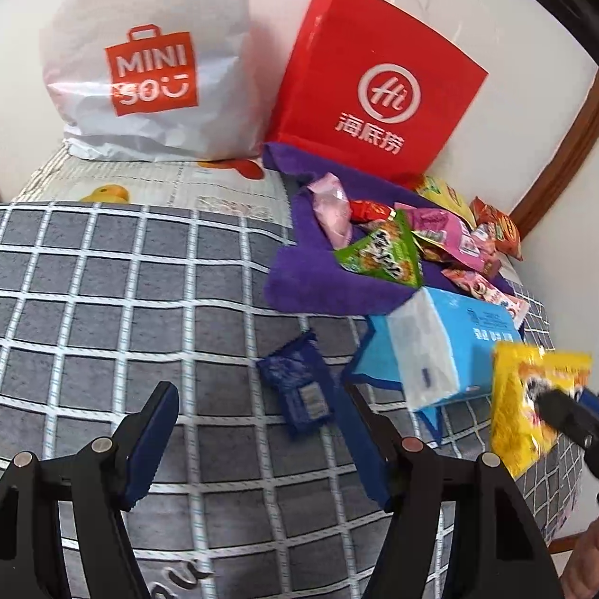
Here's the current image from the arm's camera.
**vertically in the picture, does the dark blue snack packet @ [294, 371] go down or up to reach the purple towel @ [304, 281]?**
Up.

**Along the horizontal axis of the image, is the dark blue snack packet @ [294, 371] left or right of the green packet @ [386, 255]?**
Left.

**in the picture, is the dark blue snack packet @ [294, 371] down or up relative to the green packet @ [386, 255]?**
Down.

